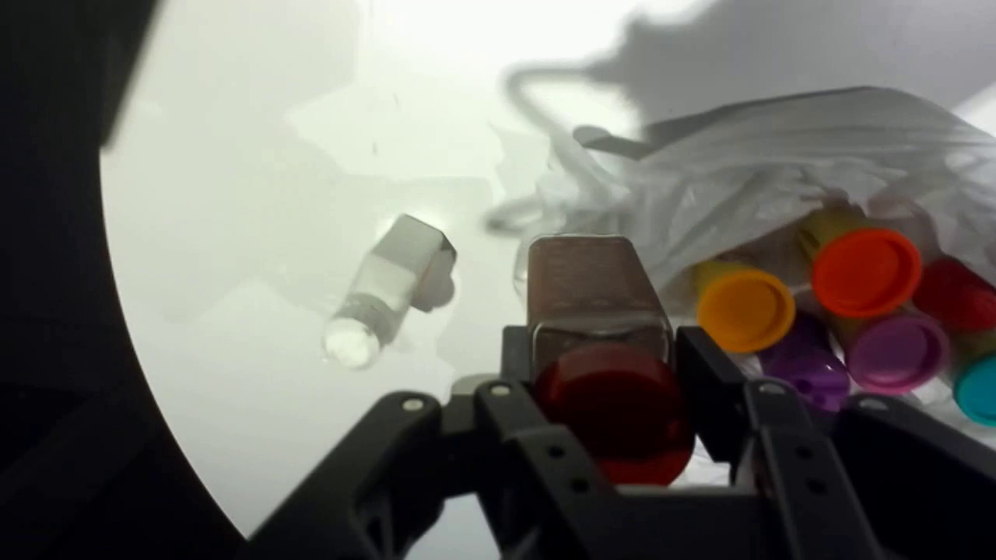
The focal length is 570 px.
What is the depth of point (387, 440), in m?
0.105
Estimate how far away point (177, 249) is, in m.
0.431
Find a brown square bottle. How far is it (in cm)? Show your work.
Location: (593, 304)
Edges: (527, 306), (656, 294)
Apparent span = √((656 - 527)² + (306 - 294)²) = 130 px
Physical span ≈ 4.1 cm
Depth = focal length × physical span / apparent span = 570 × 4.1 / 130 = 18.0 cm
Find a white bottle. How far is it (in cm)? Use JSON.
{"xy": [406, 265], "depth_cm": 32.8}
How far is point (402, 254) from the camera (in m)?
0.336
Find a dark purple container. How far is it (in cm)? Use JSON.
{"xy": [800, 360], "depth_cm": 33.0}
